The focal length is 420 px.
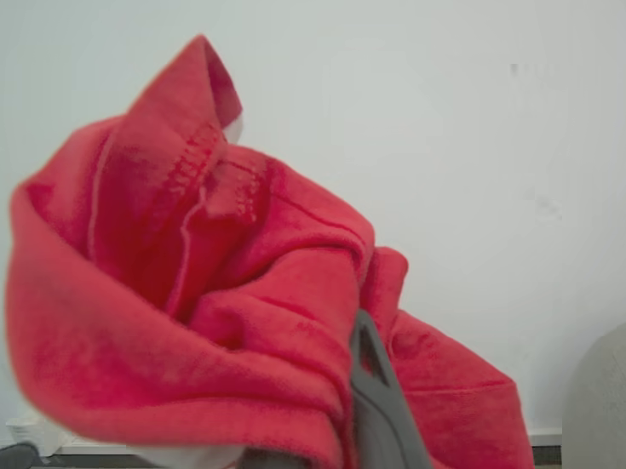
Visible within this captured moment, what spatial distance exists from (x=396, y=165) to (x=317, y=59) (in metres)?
0.16

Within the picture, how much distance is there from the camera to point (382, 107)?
0.53 metres

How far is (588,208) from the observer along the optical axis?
0.49m

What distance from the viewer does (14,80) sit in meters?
0.66

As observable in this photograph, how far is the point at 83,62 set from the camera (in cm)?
62.5

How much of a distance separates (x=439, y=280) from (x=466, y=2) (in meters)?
0.33

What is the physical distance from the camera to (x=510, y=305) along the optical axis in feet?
1.81

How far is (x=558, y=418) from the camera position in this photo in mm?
577

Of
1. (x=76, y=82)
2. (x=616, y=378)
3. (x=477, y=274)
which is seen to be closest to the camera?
(x=616, y=378)

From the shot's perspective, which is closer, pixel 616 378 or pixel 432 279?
pixel 616 378

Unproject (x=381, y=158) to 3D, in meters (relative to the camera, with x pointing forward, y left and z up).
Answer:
(0.548, -0.088, 0.096)

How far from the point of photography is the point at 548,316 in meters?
0.54

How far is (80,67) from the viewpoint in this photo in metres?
0.63

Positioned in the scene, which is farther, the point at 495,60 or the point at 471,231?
the point at 471,231

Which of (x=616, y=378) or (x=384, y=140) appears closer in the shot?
(x=616, y=378)

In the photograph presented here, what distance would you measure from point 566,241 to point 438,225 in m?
0.16

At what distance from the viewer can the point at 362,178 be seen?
0.56 meters

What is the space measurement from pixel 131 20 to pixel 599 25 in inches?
22.01

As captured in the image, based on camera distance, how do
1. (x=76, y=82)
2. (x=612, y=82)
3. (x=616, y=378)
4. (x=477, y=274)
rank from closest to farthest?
(x=616, y=378)
(x=612, y=82)
(x=477, y=274)
(x=76, y=82)

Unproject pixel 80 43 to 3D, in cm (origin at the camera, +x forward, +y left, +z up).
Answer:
(61.8, 31.7, 25.8)

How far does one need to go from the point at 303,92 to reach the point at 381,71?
100 millimetres

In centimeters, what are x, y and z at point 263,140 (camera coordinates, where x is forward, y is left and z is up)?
(58.3, 6.7, 12.3)

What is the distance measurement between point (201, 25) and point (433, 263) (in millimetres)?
426
